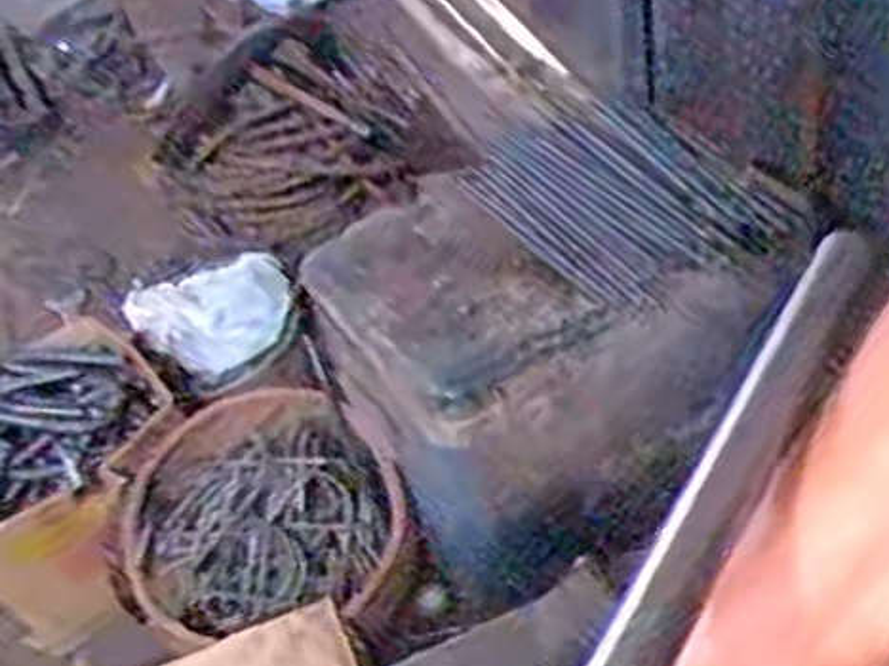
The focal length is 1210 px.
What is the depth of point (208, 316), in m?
1.538
